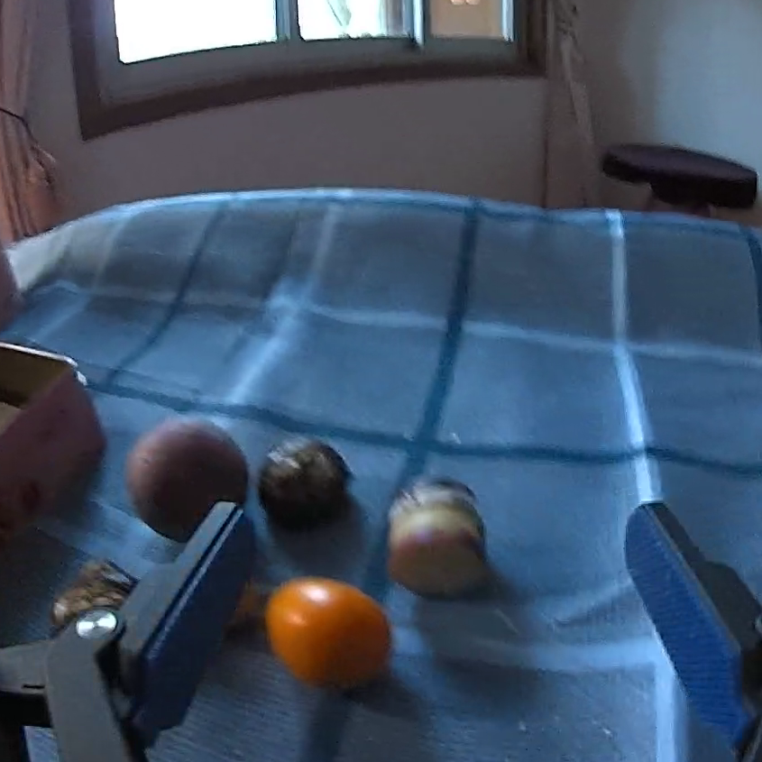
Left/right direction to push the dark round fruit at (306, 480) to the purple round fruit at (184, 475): left.
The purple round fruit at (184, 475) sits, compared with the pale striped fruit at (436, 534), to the left in the photo.
